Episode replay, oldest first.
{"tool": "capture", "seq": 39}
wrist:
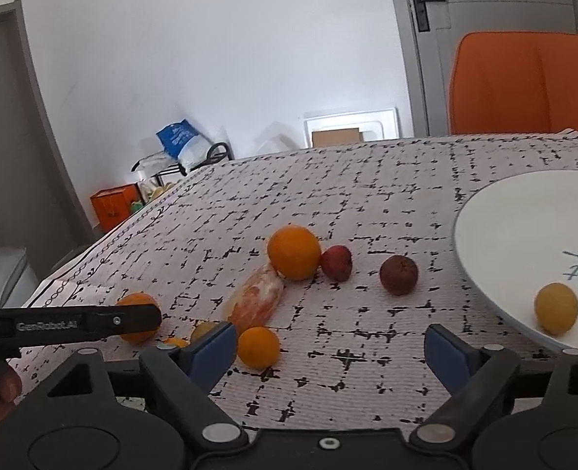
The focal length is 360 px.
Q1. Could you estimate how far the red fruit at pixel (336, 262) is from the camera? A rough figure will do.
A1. Roughly 25 cm.

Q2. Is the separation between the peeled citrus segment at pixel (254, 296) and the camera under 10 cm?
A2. No.

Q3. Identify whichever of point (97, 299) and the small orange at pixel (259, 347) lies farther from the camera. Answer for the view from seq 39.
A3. Point (97, 299).

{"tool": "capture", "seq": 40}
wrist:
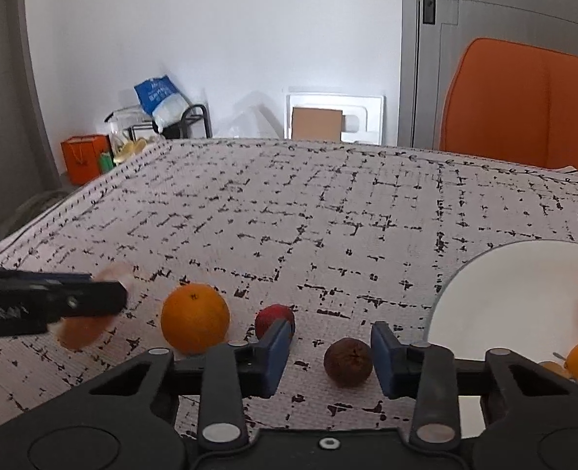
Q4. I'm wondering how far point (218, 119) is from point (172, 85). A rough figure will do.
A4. Roughly 34 cm.

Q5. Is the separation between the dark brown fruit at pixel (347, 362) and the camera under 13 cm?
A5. No.

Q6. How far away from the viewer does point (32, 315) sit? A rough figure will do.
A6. Roughly 12 cm.

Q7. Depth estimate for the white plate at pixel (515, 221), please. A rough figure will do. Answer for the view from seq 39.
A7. Roughly 23 cm.

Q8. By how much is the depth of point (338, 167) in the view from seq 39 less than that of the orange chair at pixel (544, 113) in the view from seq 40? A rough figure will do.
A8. 10 cm.

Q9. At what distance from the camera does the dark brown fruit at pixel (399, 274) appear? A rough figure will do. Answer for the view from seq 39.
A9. Roughly 22 cm.

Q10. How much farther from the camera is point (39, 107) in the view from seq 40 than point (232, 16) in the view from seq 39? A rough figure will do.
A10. 46 cm.

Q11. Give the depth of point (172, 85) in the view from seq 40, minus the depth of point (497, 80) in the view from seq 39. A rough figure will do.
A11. 127 cm.

